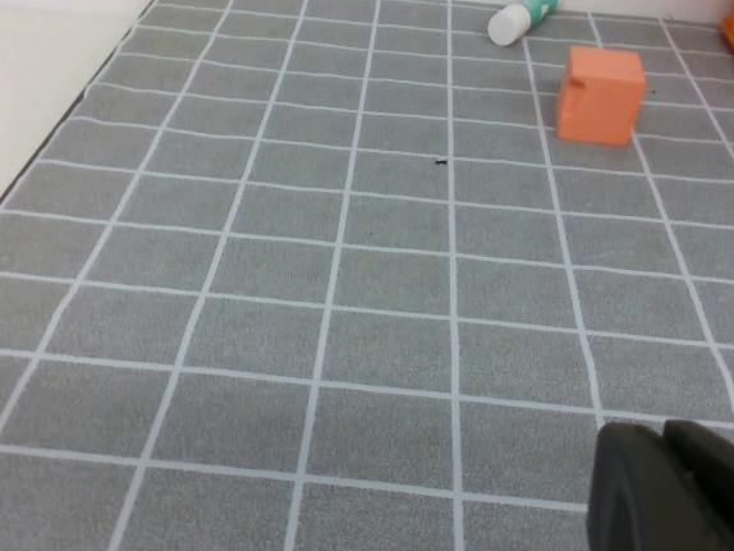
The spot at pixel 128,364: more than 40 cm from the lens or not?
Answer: no
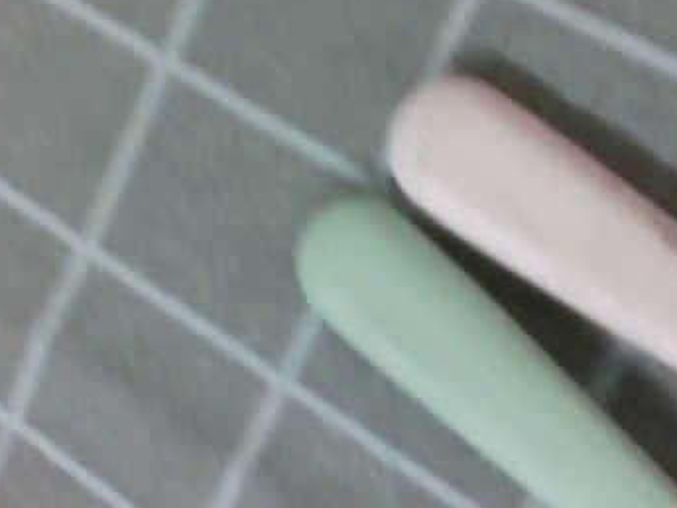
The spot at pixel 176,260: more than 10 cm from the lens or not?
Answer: yes
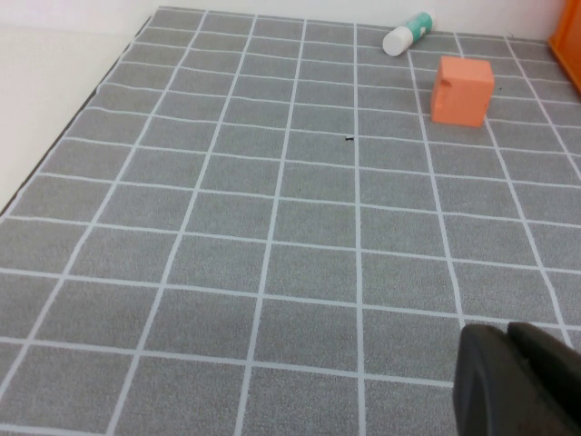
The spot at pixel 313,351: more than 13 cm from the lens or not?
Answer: yes
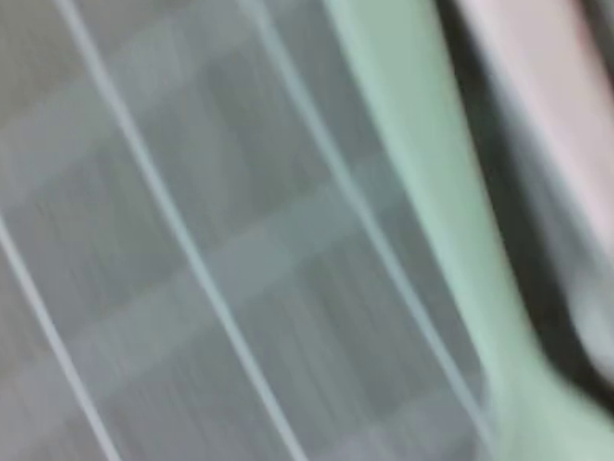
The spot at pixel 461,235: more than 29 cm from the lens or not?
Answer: no
